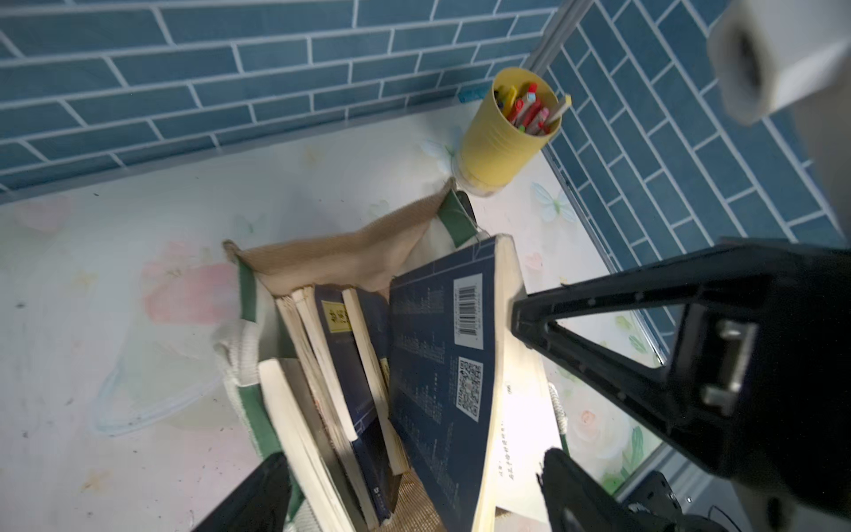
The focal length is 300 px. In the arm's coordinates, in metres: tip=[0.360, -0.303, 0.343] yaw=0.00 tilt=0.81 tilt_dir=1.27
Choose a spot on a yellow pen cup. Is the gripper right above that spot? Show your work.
Yellow pen cup: at (501, 138)
Where the gripper would land: (355, 398)
Error right in the image ≈ 0.185 m
Error up in the image ≈ 0.319 m
Image right, in the arm's axes = (cos(yaw), sin(yaw)) = (cos(0.00), sin(0.00)) = (1.000, 0.000)
Image up, in the arm's axes = (-sin(yaw), cos(yaw)) = (0.000, 1.000)
Move = error right · image right + error up · image up = 0.185 · (1.000, 0.000) + 0.319 · (0.000, 1.000) = (0.185, 0.319) m
New position = tip + move = (0.360, -0.303) + (0.185, 0.319) = (0.545, 0.016) m
Distance to move = √(0.185² + 0.319²) = 0.369 m
Lined up (within 0.02 m)? 0.369 ≥ 0.02, so no
